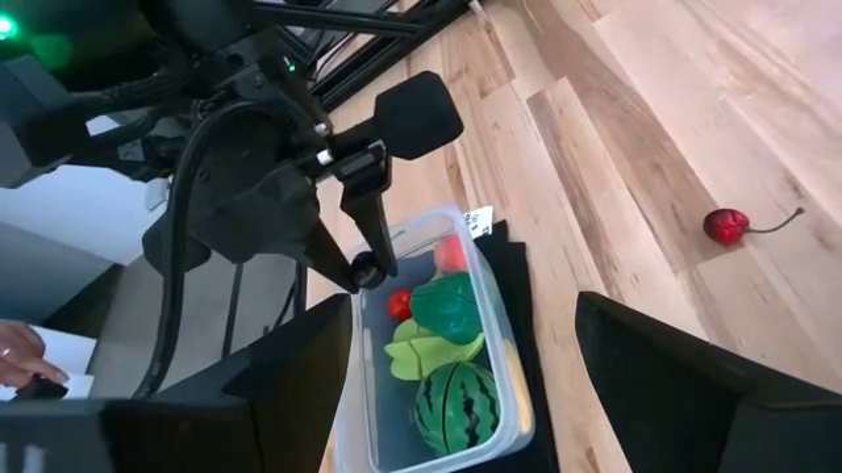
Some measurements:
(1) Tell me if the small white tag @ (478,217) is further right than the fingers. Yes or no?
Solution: yes
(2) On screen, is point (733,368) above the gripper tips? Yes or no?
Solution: No.
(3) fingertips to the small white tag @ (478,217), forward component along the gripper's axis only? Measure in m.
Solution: Ignoring sideways offset, the small white tag @ (478,217) is ahead of the fingertips along the gripper's pointing direction by 0.279 meters.
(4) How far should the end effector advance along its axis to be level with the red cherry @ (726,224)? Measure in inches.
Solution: The along-axis distance from the fingertips to the red cherry @ (726,224) works out to 5.9 inches.
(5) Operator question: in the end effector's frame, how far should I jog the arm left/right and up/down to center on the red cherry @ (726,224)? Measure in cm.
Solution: The sideways and vertical offset from the gripper's axis to the red cherry @ (726,224) is 17.0 centimeters to the right and 2.8 centimeters down.
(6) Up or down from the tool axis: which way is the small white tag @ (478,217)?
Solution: In the gripper's own frame, pointing straight at the small white tag @ (478,217) requires the gripper to move down.
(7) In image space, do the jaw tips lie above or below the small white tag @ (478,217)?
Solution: In the image, the jaw tips are below the small white tag @ (478,217).
